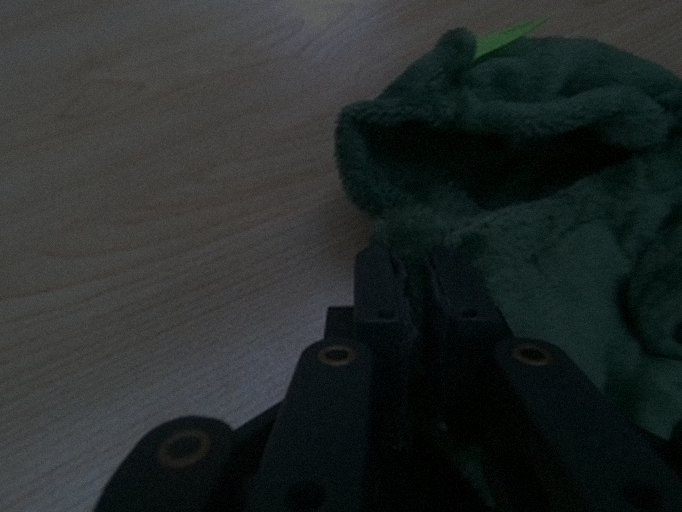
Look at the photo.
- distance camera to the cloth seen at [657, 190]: 5 in
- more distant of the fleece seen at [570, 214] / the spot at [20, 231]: the spot at [20, 231]
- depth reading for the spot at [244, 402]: 5 in
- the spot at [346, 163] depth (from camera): 5 in
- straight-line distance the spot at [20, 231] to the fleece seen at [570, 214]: 7 in
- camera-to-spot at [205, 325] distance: 6 in
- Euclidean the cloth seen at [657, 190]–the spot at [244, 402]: 5 in
